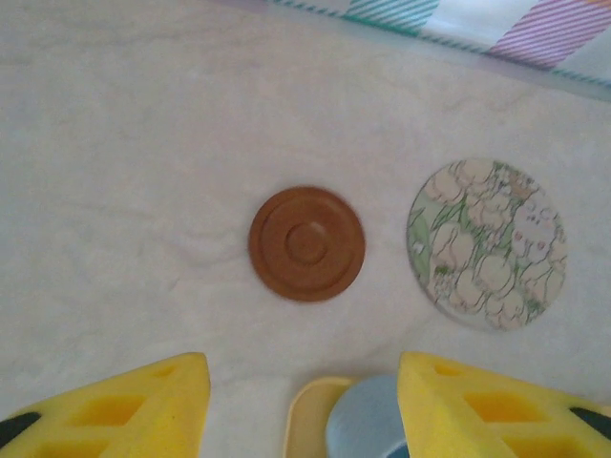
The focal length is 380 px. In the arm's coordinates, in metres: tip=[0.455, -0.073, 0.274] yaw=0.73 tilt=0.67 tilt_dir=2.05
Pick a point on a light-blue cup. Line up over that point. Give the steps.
Light-blue cup: at (364, 424)
Going straight down, the gripper lands at: (246, 322)
Offset right in the picture ≈ 0.084 m
Offset up in the picture ≈ -0.073 m
Picture right, in the arm's axes = (cos(yaw), sin(yaw)) = (cos(0.73), sin(0.73)) = (0.745, 0.667)
Picture up, in the arm's axes = (-sin(yaw), cos(yaw)) = (-0.667, 0.745)
Move = offset right · picture right + offset up · picture up = 0.084 · (0.745, 0.667) + (-0.073) · (-0.667, 0.745) = (0.111, 0.002) m
Goal = tip + move = (0.455, -0.073) + (0.111, 0.002) = (0.566, -0.071) m
Distance to move = √(0.111² + 0.002²) = 0.111 m
Lined up to begin with (within 0.02 m)? 0.111 ≥ 0.02, so no
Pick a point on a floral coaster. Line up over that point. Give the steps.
Floral coaster: at (487, 239)
Going straight down, the gripper lands at: (246, 322)
Offset right in the picture ≈ 0.245 m
Offset up in the picture ≈ 0.080 m
Picture right, in the arm's axes = (cos(yaw), sin(yaw)) = (cos(0.73), sin(0.73)) = (0.745, 0.667)
Picture up, in the arm's axes = (-sin(yaw), cos(yaw)) = (-0.667, 0.745)
Move = offset right · picture right + offset up · picture up = 0.245 · (0.745, 0.667) + 0.080 · (-0.667, 0.745) = (0.129, 0.223) m
Goal = tip + move = (0.455, -0.073) + (0.129, 0.223) = (0.584, 0.150) m
Distance to move = √(0.129² + 0.223²) = 0.258 m
Lined up to begin with (within 0.02 m)? 0.258 ≥ 0.02, so no
